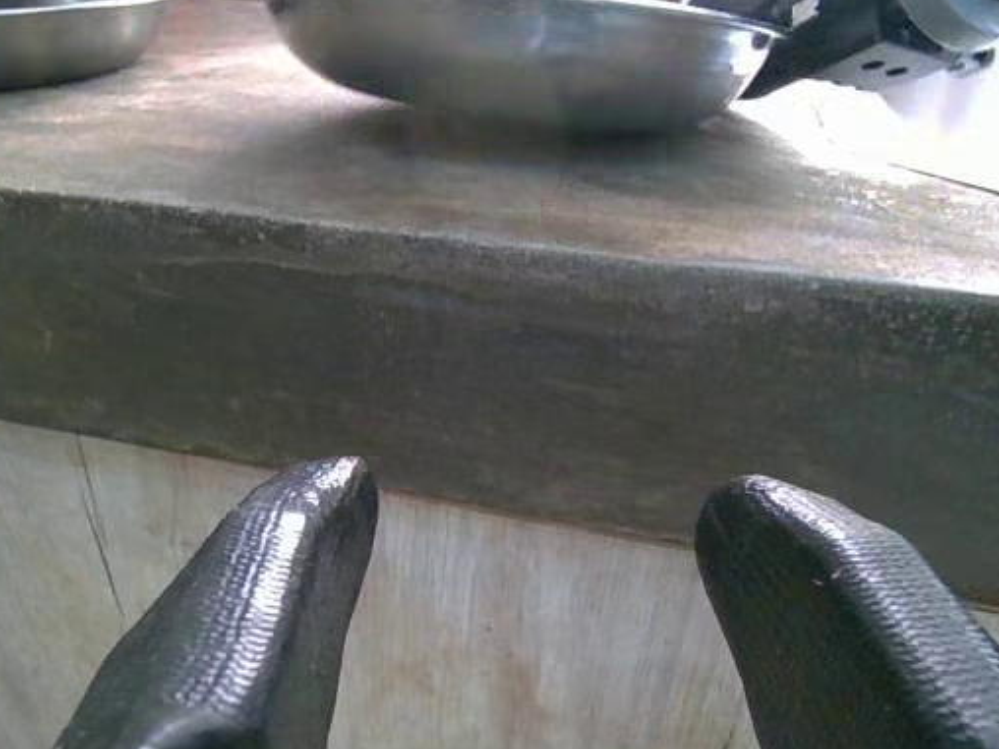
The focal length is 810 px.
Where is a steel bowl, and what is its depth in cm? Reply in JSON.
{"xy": [510, 50], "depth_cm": 20.5}
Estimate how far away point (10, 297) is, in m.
0.222
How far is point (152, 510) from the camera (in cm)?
29.4
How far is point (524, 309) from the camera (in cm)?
18.2
